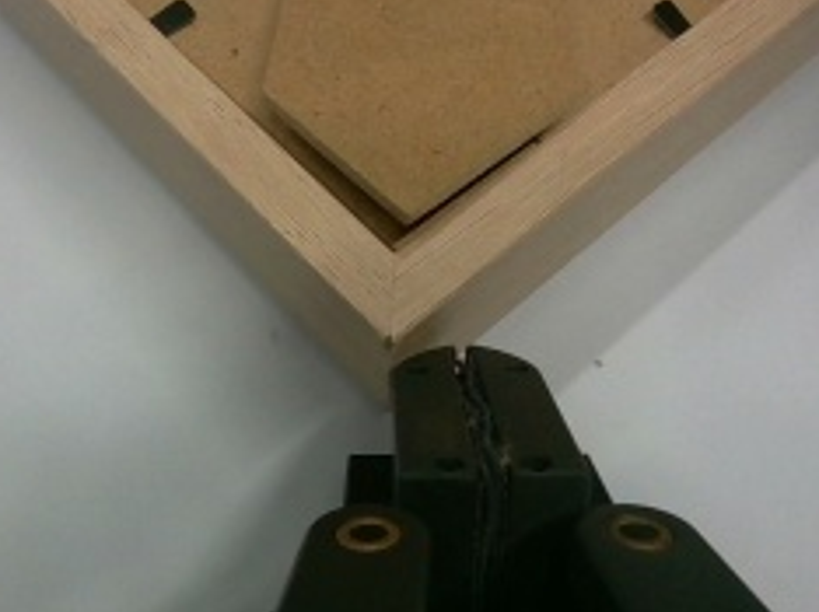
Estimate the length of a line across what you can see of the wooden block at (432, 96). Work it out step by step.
Real span: about 5.1 cm
Opposite edges: (267, 96), (579, 96)
Span in pixels = 579 - 267 = 312 px
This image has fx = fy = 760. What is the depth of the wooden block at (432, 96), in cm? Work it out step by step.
Distance = focal length * real span / span in pixels = 760 * 5.1 / 312 = 12.4 cm
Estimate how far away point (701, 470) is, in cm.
11.6
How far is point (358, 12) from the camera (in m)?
0.133
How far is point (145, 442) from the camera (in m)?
0.118
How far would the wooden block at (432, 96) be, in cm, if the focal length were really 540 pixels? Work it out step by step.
Distance = focal length * real span / span in pixels = 540 * 5.1 / 312 = 8.8 cm
